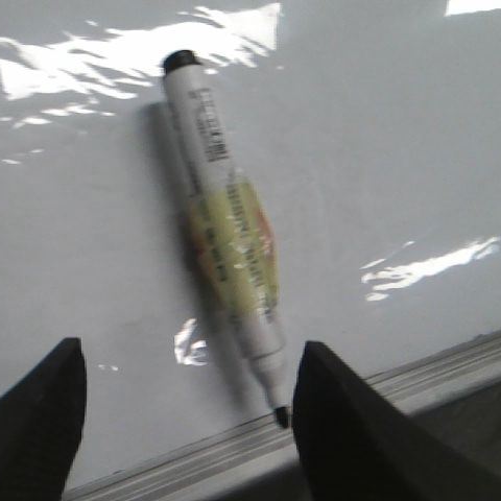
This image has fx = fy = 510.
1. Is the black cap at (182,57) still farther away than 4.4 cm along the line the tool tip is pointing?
Yes.
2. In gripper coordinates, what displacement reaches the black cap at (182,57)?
Left 0.2 cm, then up 6.5 cm, then forward 8.6 cm.
